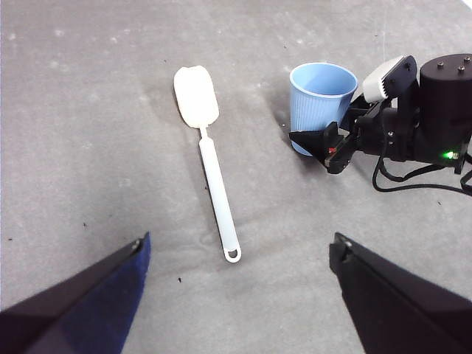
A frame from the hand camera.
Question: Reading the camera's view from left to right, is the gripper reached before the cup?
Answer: yes

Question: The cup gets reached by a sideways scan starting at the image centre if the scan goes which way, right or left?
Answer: right

